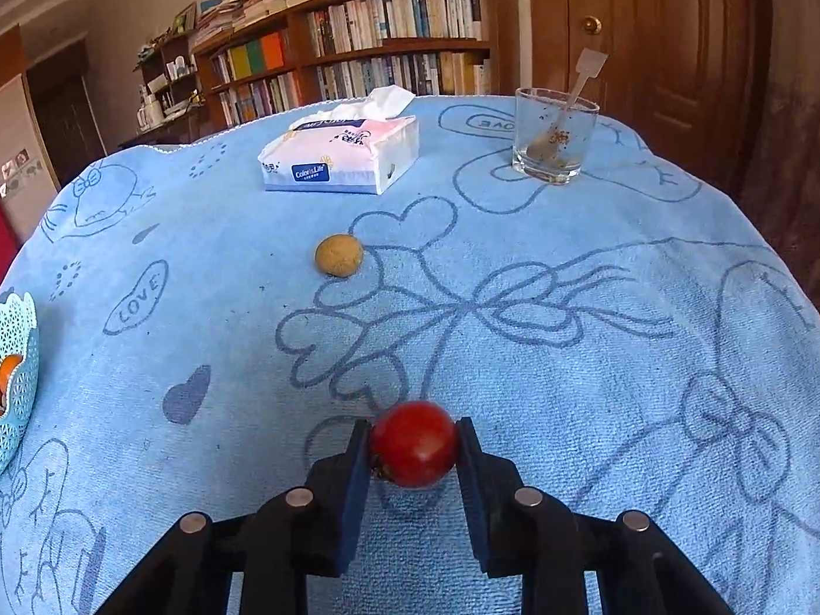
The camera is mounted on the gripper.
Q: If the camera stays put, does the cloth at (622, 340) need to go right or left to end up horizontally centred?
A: Left
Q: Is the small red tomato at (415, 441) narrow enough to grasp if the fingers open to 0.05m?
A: Yes
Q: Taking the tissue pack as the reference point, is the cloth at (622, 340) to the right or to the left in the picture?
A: Right
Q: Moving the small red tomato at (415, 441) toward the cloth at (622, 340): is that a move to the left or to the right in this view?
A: Right
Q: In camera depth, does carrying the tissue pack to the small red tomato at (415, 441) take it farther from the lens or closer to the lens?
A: Closer
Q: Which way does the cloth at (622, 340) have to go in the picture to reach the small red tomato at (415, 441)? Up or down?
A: Down
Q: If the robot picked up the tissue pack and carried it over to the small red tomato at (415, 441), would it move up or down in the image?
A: Down
